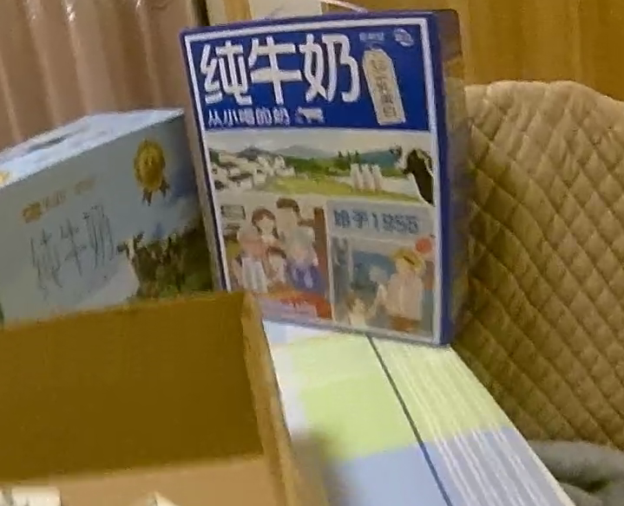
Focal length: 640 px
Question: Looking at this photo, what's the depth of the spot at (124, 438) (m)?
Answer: 0.403 metres.

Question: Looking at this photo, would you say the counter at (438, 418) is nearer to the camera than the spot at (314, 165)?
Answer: yes

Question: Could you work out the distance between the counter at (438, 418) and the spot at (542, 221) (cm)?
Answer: ~29.7 centimetres

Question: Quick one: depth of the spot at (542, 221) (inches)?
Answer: Looks like 26.2 inches.

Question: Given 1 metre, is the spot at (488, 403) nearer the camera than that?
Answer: yes

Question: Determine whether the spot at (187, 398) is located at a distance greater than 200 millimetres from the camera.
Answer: yes

